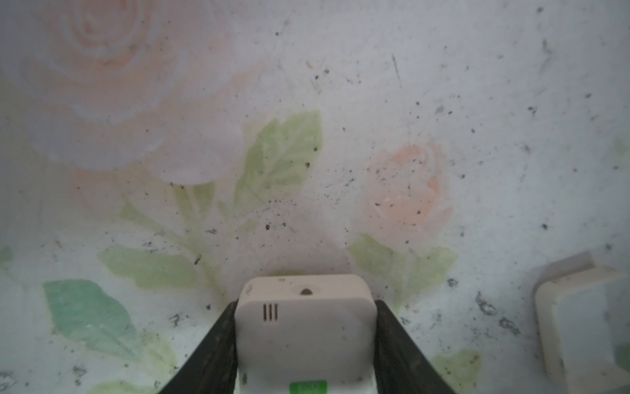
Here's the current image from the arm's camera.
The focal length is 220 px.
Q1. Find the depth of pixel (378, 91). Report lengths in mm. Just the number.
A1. 100

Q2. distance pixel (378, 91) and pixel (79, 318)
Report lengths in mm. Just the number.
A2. 175

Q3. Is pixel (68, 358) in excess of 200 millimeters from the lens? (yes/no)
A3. No

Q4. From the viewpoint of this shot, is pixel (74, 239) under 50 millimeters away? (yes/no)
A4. No

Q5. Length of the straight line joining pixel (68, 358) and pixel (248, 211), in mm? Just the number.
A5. 114

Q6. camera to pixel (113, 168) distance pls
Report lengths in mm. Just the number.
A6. 100

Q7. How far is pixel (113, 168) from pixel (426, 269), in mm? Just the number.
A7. 155

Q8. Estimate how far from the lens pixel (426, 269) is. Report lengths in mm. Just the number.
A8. 110

